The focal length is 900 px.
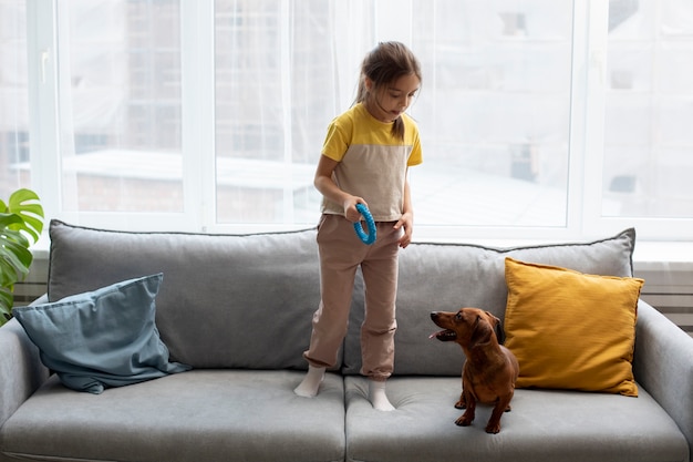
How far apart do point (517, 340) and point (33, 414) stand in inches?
53.7

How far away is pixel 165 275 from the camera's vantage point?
281 centimetres

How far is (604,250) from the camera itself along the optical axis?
9.29ft

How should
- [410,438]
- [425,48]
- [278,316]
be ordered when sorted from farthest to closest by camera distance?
1. [425,48]
2. [278,316]
3. [410,438]

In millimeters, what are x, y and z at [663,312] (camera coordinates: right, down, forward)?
(1116, 288, 3172)

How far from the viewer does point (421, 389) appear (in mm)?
2639

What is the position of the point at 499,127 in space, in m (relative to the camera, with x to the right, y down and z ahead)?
(0.59, -0.39, 3.45)

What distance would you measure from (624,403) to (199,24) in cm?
200

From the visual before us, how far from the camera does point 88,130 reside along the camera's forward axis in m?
3.43

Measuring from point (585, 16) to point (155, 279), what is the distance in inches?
72.8

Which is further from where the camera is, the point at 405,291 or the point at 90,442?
the point at 405,291

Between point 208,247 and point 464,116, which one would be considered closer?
point 208,247

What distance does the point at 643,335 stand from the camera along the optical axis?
2645 mm

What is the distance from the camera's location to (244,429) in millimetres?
2311

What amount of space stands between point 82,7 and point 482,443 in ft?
7.22

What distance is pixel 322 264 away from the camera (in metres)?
2.58

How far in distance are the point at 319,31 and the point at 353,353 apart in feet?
3.96

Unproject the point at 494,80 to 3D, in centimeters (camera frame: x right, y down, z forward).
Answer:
(56, -57, 341)

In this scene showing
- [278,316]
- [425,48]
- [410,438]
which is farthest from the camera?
[425,48]

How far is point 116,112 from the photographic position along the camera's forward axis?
341 centimetres

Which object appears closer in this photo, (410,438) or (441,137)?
(410,438)

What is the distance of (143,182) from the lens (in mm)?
3447

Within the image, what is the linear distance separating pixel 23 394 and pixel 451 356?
4.08 ft
